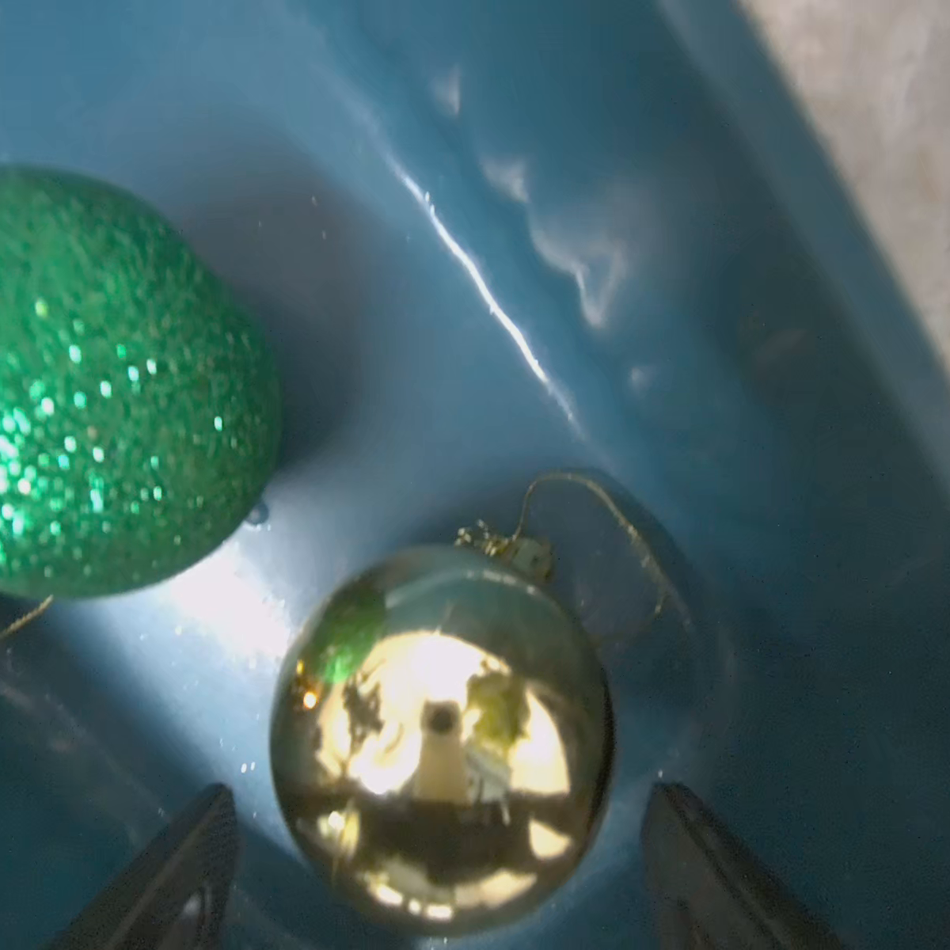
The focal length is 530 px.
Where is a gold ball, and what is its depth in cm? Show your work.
Position in the image: (442, 727)
Endpoints: (293, 649), (592, 836)
Apparent size = √((592 − 293)² + (836 − 649)²) = 353 px
Physical size ≈ 5.5 cm
Distance = focal length × physical size / apparent size = 530 × 5.5 / 353 = 8.3 cm
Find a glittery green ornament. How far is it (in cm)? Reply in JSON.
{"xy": [42, 374], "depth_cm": 6.5}
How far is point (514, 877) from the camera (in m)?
0.080
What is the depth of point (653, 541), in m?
0.120
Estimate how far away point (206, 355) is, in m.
0.075
